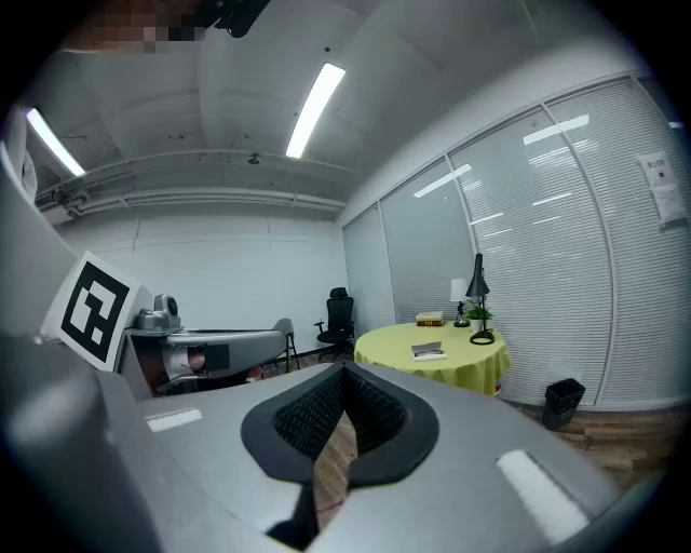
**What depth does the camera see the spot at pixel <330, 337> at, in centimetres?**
It's about 244.8 cm away.

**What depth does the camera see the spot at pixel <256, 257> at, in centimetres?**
It's about 253.5 cm away.

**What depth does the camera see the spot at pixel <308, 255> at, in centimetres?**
It's about 294.4 cm away.

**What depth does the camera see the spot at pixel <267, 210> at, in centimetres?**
It's about 271.6 cm away.

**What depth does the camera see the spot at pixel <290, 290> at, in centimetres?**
It's about 271.4 cm away.

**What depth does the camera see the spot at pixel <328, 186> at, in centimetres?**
It's about 313.0 cm away.

